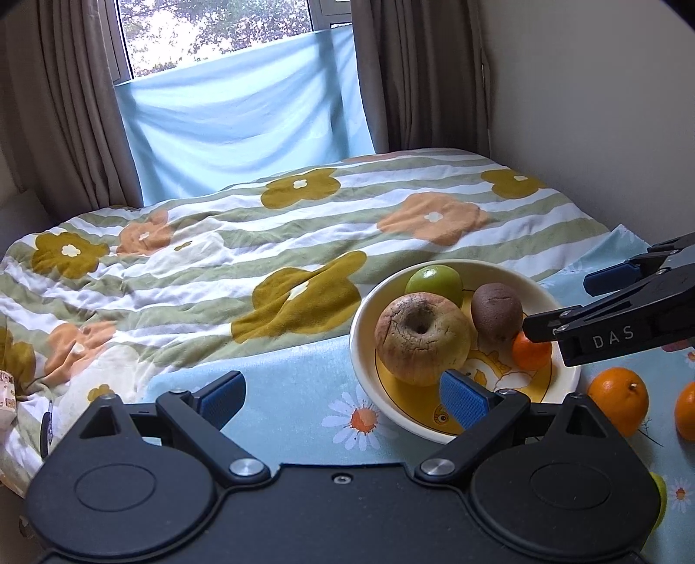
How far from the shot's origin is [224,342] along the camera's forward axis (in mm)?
584

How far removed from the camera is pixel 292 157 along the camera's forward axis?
1401 millimetres

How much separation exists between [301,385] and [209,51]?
4.901 feet

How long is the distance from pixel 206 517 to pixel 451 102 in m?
1.584

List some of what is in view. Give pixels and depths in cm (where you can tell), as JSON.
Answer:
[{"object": "apple", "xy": [421, 345], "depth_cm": 21.8}, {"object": "green fruit", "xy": [663, 494]}, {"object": "flowered striped quilt", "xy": [217, 269], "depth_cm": 78.2}]

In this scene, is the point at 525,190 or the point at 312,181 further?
the point at 312,181

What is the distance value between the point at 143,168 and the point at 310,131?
32.49 inches

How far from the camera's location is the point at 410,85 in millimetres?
1143

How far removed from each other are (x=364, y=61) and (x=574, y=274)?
47.97 inches

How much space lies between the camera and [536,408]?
0.287ft

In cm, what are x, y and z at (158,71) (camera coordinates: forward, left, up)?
(100.8, 83.1, 103.7)

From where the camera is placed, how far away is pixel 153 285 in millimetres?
770

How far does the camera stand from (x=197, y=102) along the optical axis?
1.137 metres

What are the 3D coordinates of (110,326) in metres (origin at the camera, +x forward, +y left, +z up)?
(0.682, 0.600, -0.067)

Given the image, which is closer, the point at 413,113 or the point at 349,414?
the point at 349,414

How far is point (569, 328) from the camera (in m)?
0.128

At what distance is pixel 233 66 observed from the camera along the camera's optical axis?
107.7 centimetres

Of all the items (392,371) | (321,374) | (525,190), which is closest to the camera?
(392,371)
